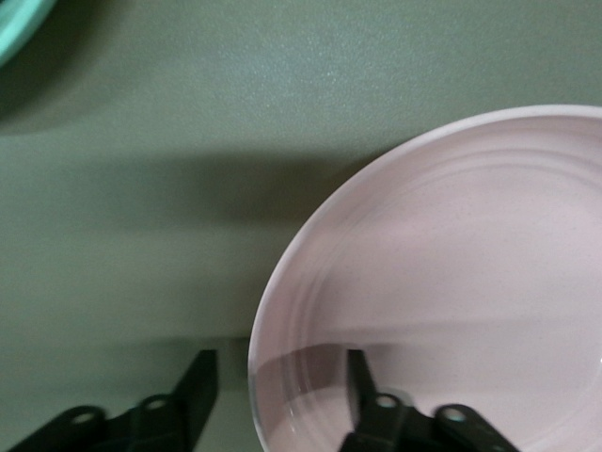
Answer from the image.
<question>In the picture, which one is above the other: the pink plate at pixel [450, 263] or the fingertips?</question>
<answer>the pink plate at pixel [450, 263]</answer>
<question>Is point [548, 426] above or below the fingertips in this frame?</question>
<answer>below</answer>
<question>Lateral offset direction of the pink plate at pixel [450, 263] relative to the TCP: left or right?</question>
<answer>right</answer>
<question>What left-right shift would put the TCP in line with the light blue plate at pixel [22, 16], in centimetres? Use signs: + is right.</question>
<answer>-6.7</answer>
